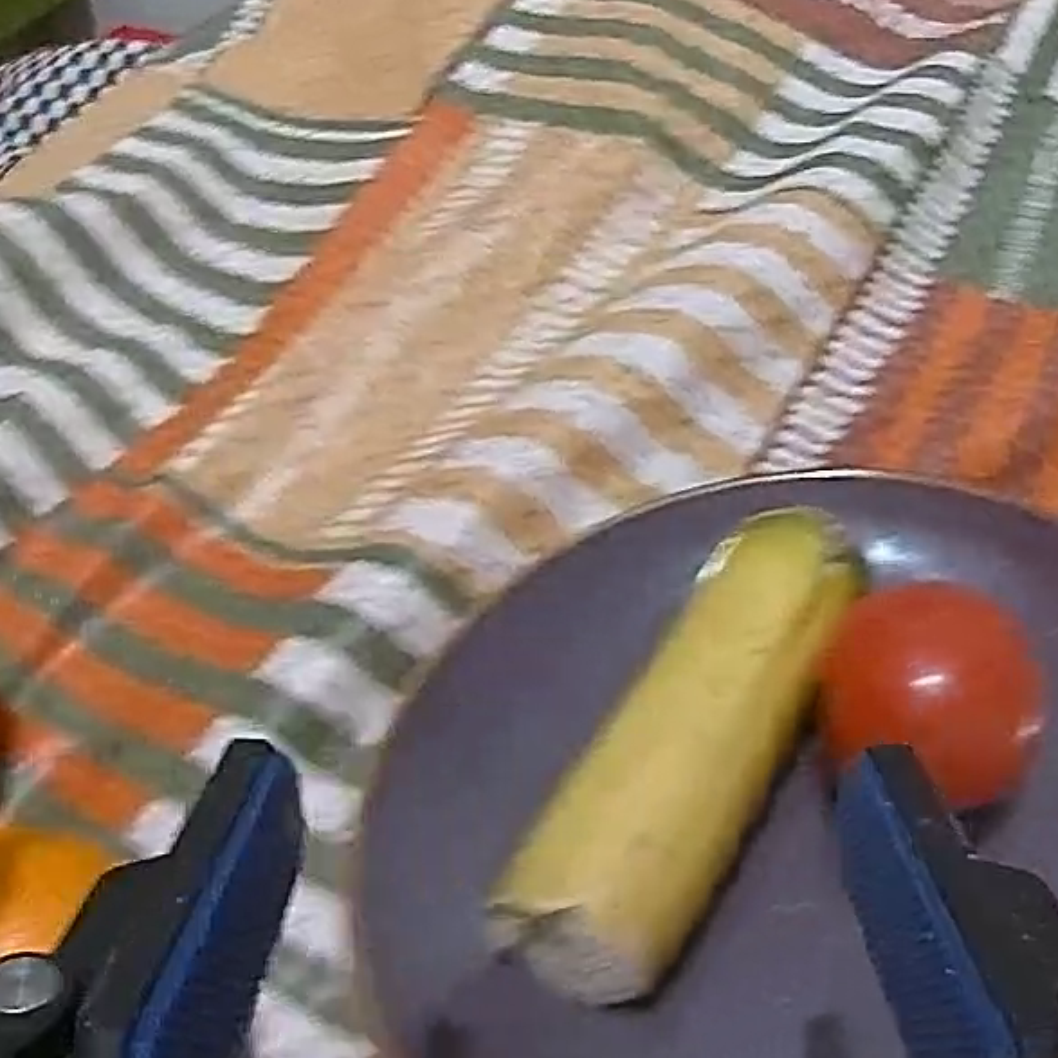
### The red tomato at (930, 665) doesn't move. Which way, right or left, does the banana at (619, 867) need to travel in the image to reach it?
right

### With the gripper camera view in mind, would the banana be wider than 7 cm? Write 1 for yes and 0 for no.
0

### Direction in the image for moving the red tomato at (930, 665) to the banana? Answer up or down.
down

